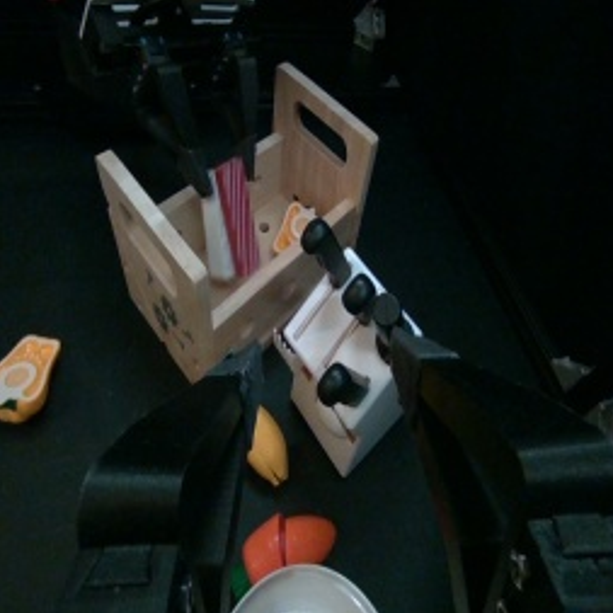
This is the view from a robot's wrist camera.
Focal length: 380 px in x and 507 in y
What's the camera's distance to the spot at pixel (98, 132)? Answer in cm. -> 51.6
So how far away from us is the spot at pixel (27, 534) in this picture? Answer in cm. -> 27.6
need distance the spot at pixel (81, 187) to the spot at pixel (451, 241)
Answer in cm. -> 47.8
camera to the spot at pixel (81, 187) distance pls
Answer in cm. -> 47.3
